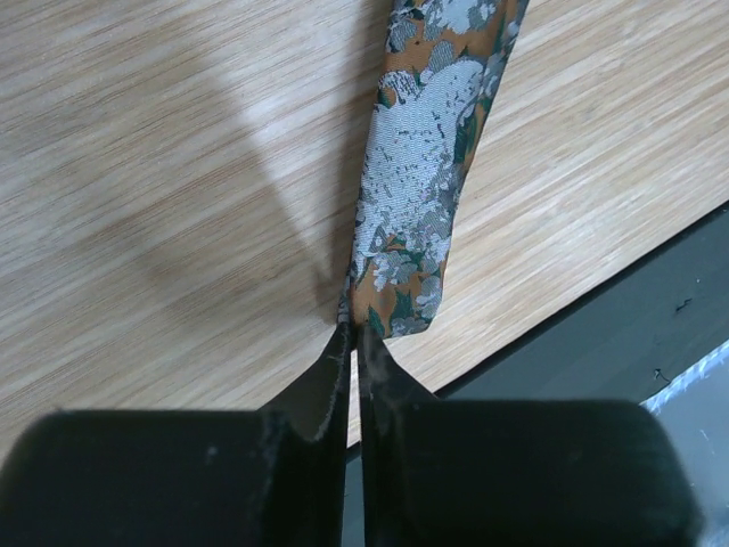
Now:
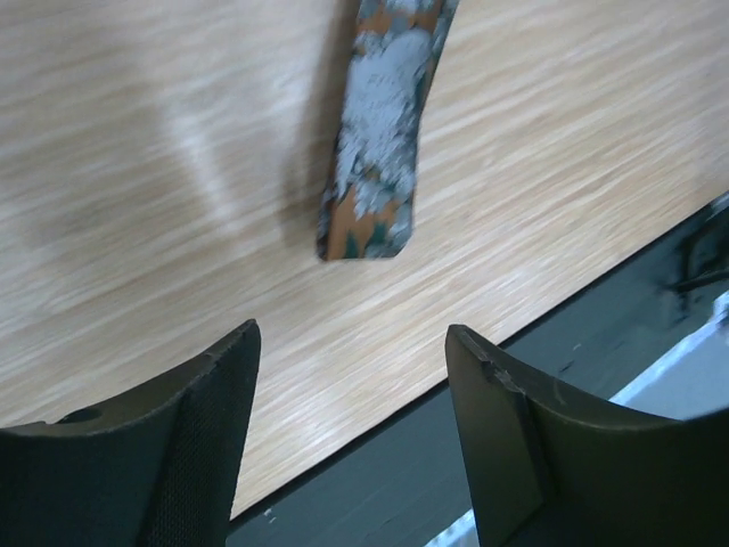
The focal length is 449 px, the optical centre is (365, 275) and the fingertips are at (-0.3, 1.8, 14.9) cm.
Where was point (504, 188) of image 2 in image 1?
[643, 69]
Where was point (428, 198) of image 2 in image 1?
[545, 83]
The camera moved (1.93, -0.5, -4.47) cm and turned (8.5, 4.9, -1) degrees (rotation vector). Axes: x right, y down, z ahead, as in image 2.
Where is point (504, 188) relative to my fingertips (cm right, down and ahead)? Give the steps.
Same point in image 1: (643, 69)
Lens distortion: small
With the camera's turn undone = (643, 69) rotated by (-8.5, -4.9, 1) degrees = (583, 156)
Parallax in x = 583 − 504 = 79 px
Pixels from centre = 583 − 365 = 218 px
Depth = (focal length × move right − pixels from centre × move ahead) / parallax = (449 × 1.93 − 218 × (-4.47)) / 79 = (866.57 − (-974.46)) / 79 = 1841.03 / 79 = 23.3 cm
Right of the camera = (x − centre x) × depth / focal length = (504 − 365) × 23.3 / 449 = 7.2 cm
Down from the camera = (y − centre y) × depth / focal length = (188 − 275) × 23.3 / 449 = -4.5 cm
Offset = (right, down, depth) − fingertips = (7.2, -4.5, 23.3) − (-0.3, 1.8, 14.9) = (7.5, -6.3, 8.4) cm
Between the fingers? no
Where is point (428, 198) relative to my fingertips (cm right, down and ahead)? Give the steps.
Same point in image 1: (545, 83)
Lens distortion: small
With the camera's turn undone = (545, 83) rotated by (-8.5, -4.9, 1) degrees = (497, 164)
Parallax in x = 497 − 428 = 69 px
Pixels from centre = 497 − 365 = 132 px
Depth = (focal length × move right − pixels from centre × move ahead) / parallax = (449 × 1.93 − 132 × (-4.47)) / 69 = (866.57 − (-590.04)) / 69 = 1456.61 / 69 = 21.1 cm
Right of the camera = (x − centre x) × depth / focal length = (428 − 365) × 21.1 / 449 = 3.0 cm
Down from the camera = (y − centre y) × depth / focal length = (198 − 275) × 21.1 / 449 = -3.6 cm
Offset = (right, down, depth) − fingertips = (3.0, -3.6, 21.1) − (-0.3, 1.8, 14.9) = (3.3, -5.4, 6.2) cm
Between the fingers? no
